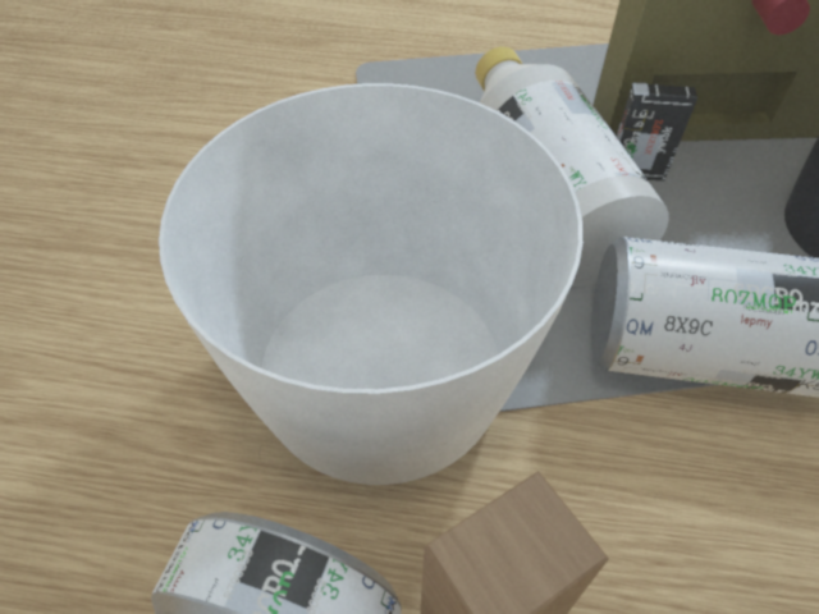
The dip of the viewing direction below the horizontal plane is 53 degrees.
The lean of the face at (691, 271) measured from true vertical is 86 degrees.
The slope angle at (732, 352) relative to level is 66 degrees.
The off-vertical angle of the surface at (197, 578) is 63 degrees.
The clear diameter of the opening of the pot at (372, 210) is 0.16 m.
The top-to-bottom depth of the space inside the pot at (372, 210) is 0.11 m.
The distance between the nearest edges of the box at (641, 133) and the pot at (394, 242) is 0.13 m.
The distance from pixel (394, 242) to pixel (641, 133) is 0.17 m.
